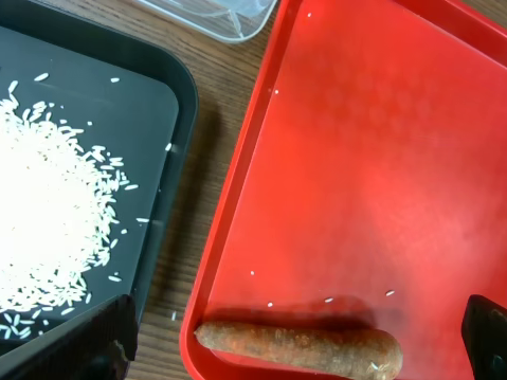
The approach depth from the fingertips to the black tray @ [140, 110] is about 12.4 cm.
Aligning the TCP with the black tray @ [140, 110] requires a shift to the left.
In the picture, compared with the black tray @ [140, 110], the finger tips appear lower.
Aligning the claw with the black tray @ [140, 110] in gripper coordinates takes 9.2 cm left and 2.8 cm up.
